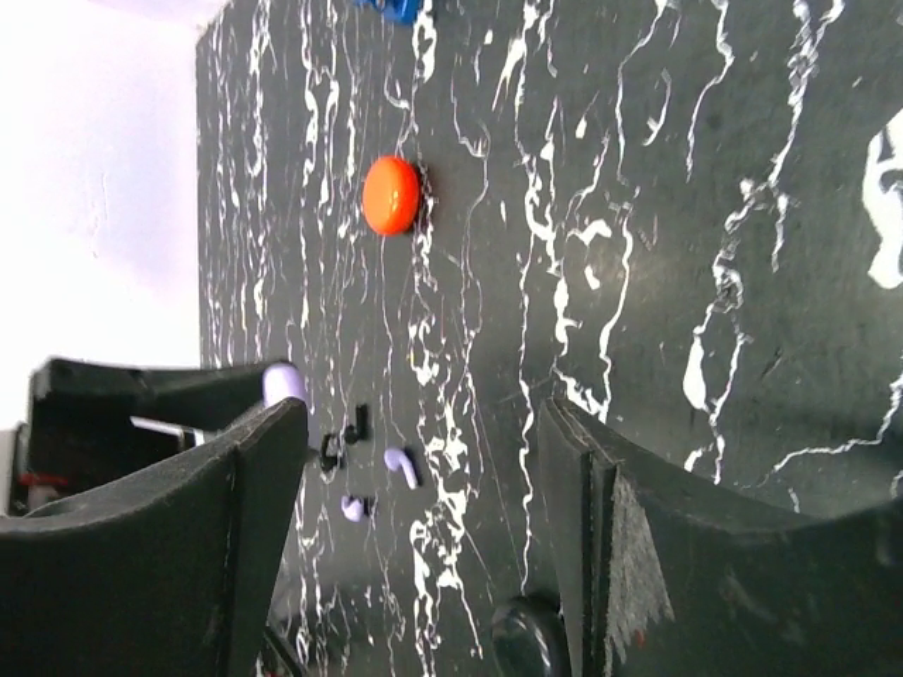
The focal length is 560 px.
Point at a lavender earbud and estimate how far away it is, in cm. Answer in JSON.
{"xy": [284, 381], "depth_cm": 29.4}
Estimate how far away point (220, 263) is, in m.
0.708
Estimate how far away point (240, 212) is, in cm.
63.8
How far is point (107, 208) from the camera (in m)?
0.743
